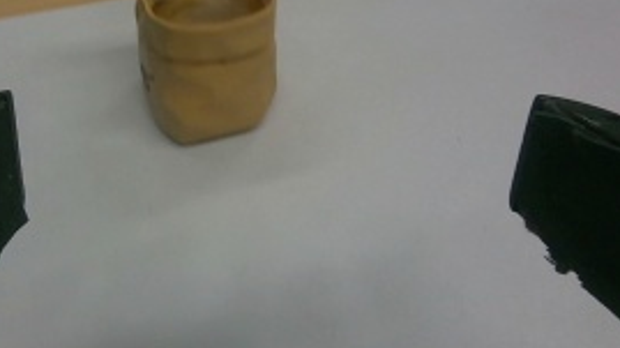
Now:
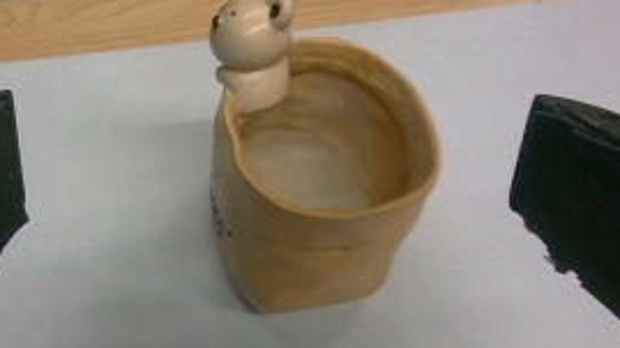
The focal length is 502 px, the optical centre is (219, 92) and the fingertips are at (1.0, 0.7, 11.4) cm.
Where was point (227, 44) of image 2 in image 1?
out of view
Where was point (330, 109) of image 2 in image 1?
[219, 7]
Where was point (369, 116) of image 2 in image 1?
[243, 1]
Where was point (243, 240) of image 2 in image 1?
[160, 75]
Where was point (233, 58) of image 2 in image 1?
out of view
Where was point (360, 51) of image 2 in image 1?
out of view
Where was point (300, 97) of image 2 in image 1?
out of view
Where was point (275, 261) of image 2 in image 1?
[182, 84]
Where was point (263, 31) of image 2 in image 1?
out of view
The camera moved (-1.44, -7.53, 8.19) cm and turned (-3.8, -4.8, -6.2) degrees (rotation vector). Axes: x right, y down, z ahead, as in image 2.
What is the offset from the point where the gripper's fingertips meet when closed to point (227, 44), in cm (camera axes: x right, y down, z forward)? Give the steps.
Match in image 1: out of view, so can't triangulate
Depth by eye ≈ 16.0 cm
Right of the camera = (x - centre x) × depth / focal length = (227 - 219) × 16.0 / 502 = 0.3 cm
Down from the camera = (y - centre y) × depth / focal length = (44 - 92) × 16.0 / 502 = -1.5 cm
Offset = (right, down, depth) - fingertips = (0.3, -1.5, 16.0) - (1.0, 0.7, 11.4) = (-0.7, -2.2, 4.6) cm
Is that point where the fingertips would close? no
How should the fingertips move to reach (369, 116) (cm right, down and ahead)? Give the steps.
Match in image 1: (243, 1)
Lens distortion: small
Without the rotation = (243, 1) rotated by (3.8, 4.8, 6.2) degrees = (298, -29)
Disparity in y = -29 - 116 = -145 px
Pixels from centre = -29 - 92 = -121 px
Depth = (focal length × move down - pixels from centre × move ahead) / disparity = (502 × (-7.53) - (-121) × 8.19) / (-145) = (-3780.06 - (-990.99)) / (-145) = -2789.07 / (-145) = 19.2 cm
Right of the camera = (x - centre x) × depth / focal length = (369 - 219) × 19.2 / 502 = 5.7 cm
Down from the camera = (y - centre y) × depth / focal length = (116 - 92) × 19.2 / 502 = 0.9 cm
Offset = (right, down, depth) - fingertips = (5.7, 0.9, 19.2) - (1.0, 0.7, 11.4) = (4.7, 0.2, 7.8) cm
Is that point where the fingertips would close? no
